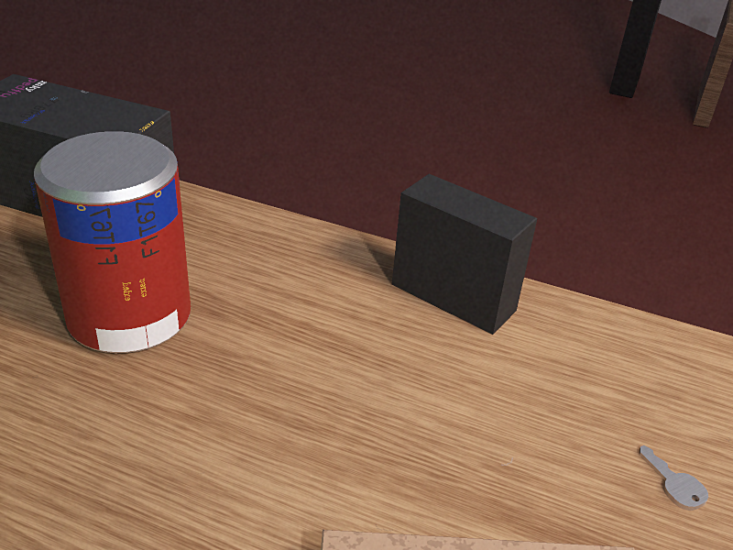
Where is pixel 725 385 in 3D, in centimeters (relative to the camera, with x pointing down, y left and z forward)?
(6.6, -21.4, 47.7)

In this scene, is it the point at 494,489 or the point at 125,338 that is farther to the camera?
the point at 125,338

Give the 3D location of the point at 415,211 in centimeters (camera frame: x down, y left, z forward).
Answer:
(-3.9, -3.0, 49.1)

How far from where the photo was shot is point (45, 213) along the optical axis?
0.419 m

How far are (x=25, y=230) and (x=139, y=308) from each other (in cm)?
16.7

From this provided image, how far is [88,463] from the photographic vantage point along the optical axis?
403 millimetres

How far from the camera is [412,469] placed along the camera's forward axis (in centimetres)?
41.2

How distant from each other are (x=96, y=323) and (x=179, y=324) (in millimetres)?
49

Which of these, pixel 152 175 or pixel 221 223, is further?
pixel 221 223

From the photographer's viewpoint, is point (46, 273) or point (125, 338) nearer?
point (125, 338)

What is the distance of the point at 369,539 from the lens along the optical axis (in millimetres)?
349

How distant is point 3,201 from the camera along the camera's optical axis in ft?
1.897

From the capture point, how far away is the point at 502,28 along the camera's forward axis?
2.734 m

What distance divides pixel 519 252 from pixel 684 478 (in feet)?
0.502

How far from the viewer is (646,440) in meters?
0.438

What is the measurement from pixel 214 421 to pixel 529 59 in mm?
2311

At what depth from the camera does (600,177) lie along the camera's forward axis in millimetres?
1945
